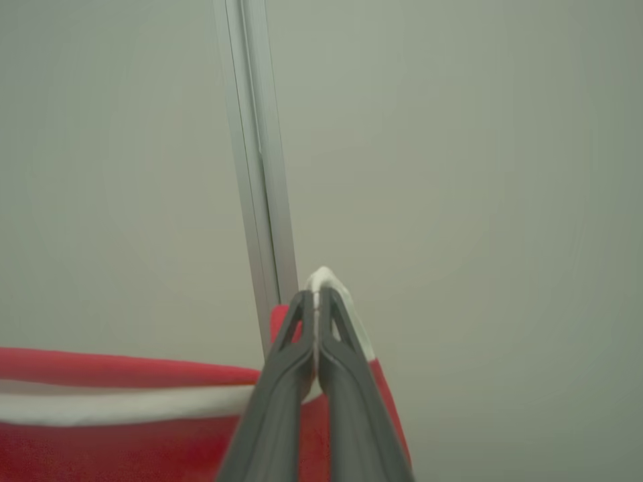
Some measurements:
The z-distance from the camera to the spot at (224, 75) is 0.494 meters.
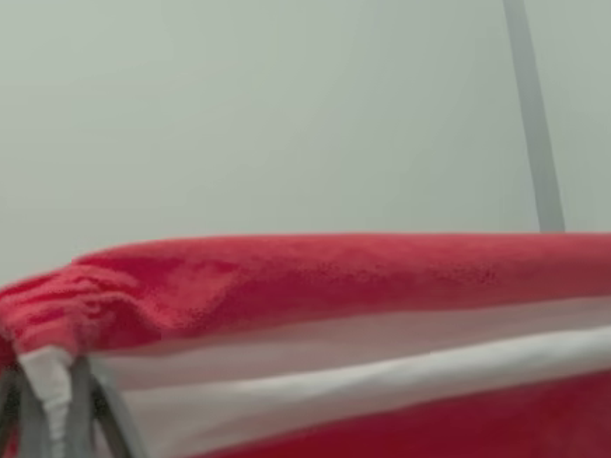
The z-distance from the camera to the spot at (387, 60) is 1.102 meters.
